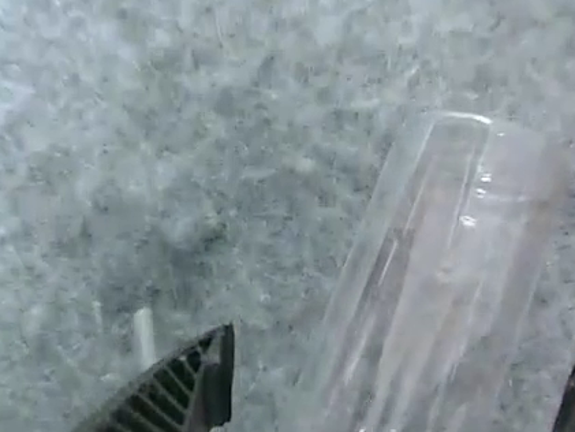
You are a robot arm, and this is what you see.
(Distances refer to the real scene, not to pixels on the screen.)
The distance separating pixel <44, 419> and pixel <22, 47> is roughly 115 mm.
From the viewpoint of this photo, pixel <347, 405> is 161 mm away.
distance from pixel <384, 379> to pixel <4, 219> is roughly 119 mm
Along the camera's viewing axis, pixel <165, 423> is 102 mm out.
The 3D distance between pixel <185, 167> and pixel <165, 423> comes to 96 mm.
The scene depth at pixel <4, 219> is 183 mm.
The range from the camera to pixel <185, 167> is 184 mm.
